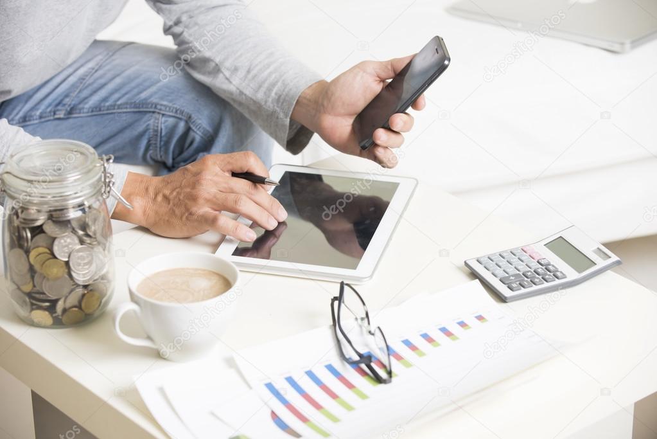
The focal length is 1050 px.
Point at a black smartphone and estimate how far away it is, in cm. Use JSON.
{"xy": [402, 90], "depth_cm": 110.3}
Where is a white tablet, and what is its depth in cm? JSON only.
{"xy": [324, 224], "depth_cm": 105.8}
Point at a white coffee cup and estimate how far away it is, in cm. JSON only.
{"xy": [180, 317], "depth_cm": 82.8}
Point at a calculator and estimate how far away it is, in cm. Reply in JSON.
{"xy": [543, 265], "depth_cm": 98.3}
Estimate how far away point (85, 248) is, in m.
0.866
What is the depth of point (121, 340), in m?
0.893
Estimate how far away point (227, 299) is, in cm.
84.5
